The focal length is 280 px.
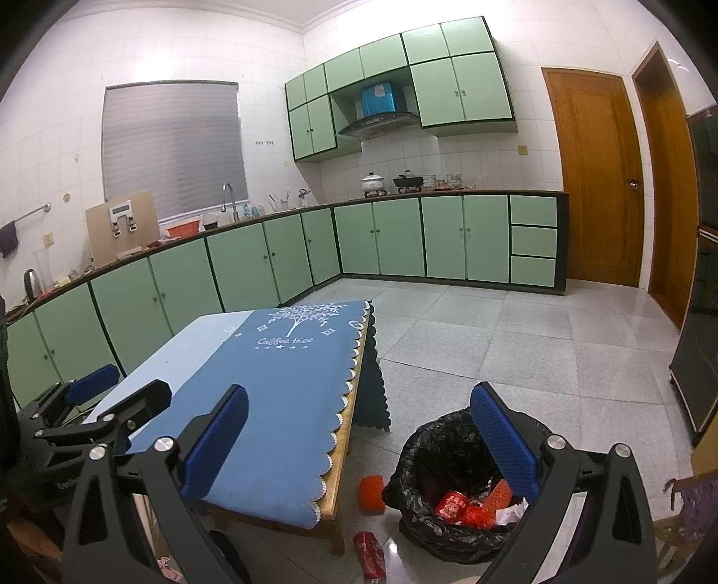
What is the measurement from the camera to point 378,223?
242.6 cm

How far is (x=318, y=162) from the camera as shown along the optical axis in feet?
10.124

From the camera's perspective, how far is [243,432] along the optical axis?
33.2cm

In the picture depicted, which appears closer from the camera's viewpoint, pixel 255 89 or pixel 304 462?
pixel 304 462

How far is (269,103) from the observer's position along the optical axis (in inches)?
93.39

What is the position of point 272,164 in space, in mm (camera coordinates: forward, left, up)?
(2604, 941, 1538)

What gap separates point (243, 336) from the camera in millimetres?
628

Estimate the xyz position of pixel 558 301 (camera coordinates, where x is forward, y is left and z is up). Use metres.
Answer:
(1.670, -1.488, 0.039)

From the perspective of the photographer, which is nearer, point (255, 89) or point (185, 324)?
point (185, 324)

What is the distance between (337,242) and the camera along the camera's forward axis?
9.113ft

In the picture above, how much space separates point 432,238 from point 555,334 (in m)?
1.268

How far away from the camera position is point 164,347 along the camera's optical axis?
0.630 m

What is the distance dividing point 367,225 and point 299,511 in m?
2.478

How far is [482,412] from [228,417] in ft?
0.353

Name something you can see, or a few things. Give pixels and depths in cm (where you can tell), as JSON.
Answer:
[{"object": "low wooden table", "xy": [341, 453], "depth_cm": 30.4}, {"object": "red can", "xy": [369, 555]}, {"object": "black bag", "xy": [430, 453], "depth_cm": 51.5}, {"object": "pink scrap", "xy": [167, 570]}]

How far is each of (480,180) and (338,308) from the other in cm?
226.3

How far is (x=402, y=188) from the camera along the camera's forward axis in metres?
2.396

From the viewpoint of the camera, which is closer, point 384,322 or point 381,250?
point 384,322
